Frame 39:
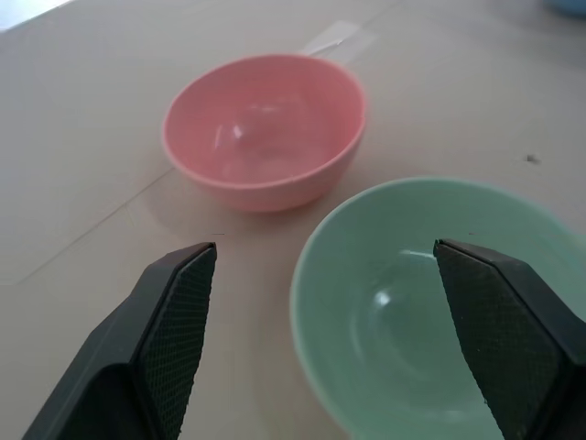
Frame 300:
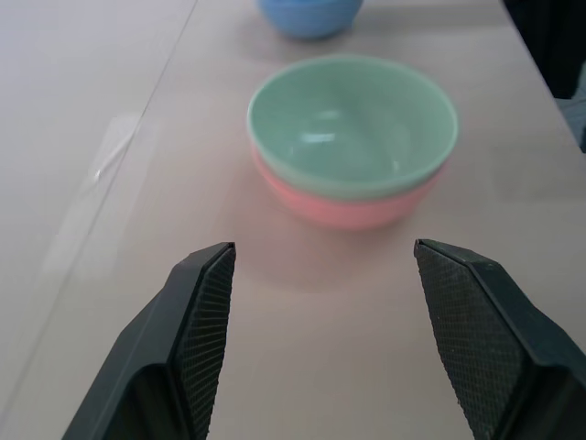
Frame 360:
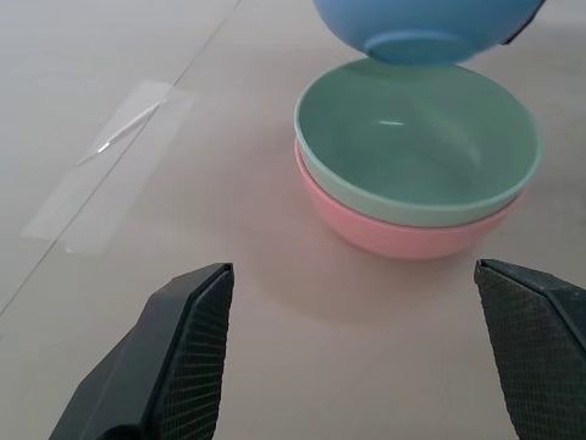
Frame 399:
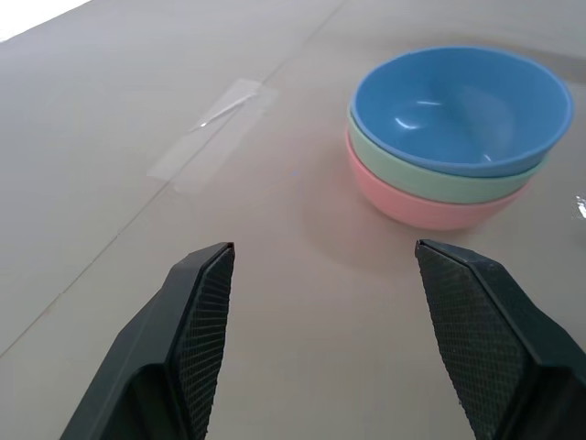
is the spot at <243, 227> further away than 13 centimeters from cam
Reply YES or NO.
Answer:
YES
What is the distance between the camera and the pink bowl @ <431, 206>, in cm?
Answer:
23.9
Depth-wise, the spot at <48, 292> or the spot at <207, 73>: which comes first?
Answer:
spot at <48, 292>
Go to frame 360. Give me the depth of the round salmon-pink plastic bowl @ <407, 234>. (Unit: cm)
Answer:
23.0
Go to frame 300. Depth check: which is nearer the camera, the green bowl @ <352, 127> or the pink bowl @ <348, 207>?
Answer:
pink bowl
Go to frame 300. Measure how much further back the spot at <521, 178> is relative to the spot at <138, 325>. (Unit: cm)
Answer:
21.2
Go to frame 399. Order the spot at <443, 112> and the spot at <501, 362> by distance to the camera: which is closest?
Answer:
spot at <501, 362>
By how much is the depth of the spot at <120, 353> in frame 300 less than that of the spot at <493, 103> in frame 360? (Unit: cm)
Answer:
21.8
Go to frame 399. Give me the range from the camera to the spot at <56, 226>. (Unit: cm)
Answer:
31.9
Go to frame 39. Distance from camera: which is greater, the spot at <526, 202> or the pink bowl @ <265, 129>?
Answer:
pink bowl @ <265, 129>
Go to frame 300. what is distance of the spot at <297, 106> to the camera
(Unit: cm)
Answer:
29.2
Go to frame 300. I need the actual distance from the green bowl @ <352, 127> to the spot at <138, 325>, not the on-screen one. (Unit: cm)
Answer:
26.6
